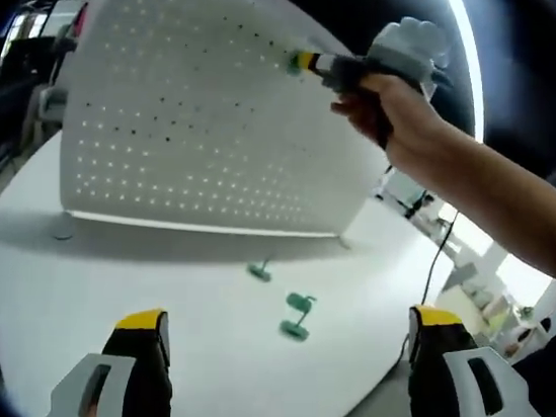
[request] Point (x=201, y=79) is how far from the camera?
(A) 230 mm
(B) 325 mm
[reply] A
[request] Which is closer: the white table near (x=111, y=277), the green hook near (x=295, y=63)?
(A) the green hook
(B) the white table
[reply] B
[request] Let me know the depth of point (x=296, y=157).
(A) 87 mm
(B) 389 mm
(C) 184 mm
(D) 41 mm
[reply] B
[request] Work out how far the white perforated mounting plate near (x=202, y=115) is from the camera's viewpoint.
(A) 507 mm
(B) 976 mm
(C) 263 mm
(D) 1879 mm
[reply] C
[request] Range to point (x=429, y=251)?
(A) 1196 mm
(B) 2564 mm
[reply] A
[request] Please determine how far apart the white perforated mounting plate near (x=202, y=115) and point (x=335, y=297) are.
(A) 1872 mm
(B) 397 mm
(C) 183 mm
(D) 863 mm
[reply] B
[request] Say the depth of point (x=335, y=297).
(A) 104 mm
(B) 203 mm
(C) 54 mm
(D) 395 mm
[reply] D
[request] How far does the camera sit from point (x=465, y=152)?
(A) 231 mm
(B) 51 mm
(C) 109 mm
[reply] C
